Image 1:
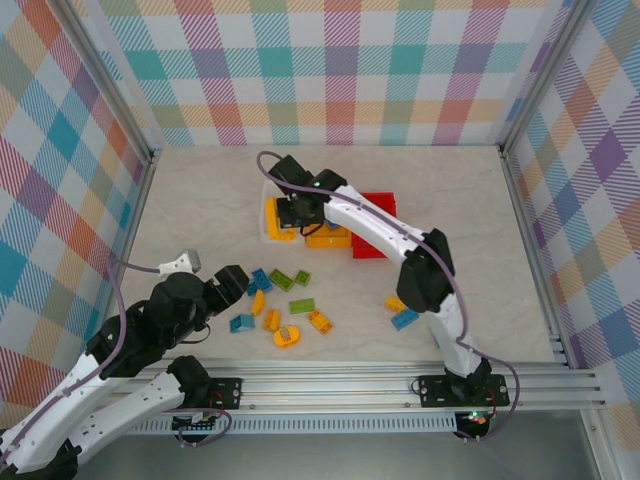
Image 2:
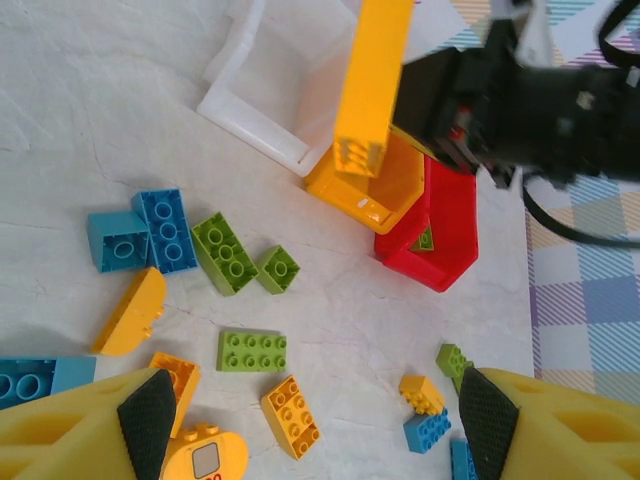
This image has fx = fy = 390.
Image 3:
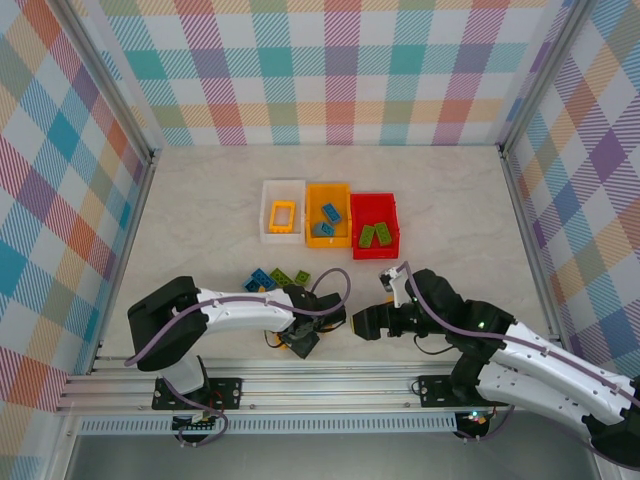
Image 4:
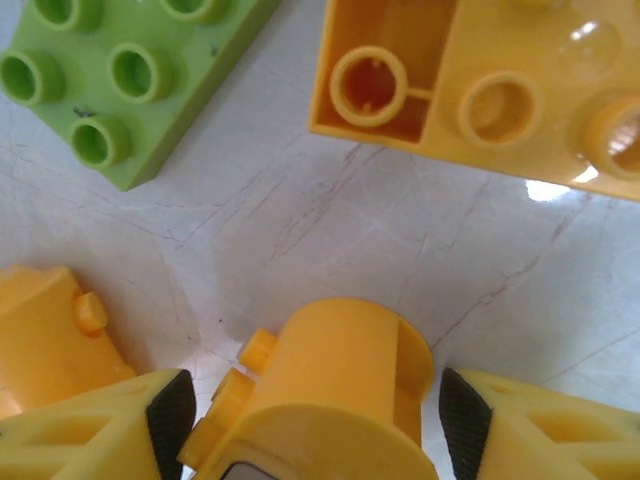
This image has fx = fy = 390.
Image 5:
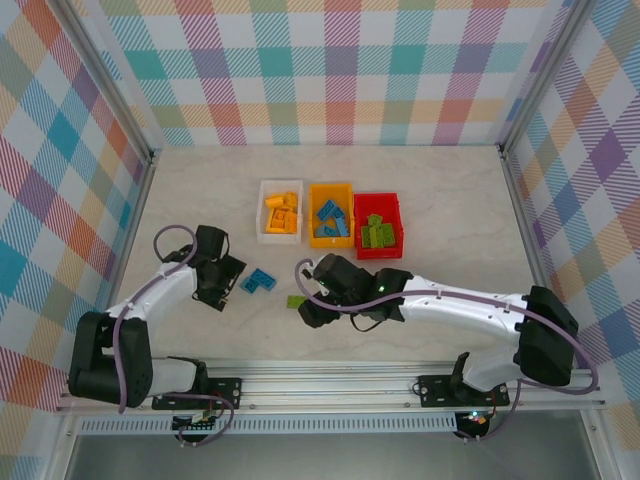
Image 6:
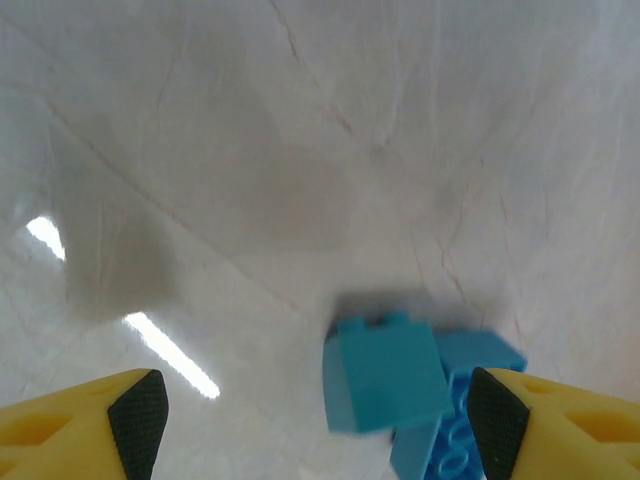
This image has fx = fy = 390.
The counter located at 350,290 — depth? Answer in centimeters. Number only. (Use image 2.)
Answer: 44.0
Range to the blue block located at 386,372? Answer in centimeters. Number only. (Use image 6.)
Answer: 11.8
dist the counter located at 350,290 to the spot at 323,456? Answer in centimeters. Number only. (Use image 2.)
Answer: 16.8
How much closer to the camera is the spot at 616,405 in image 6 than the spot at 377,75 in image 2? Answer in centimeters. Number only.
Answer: 14.7
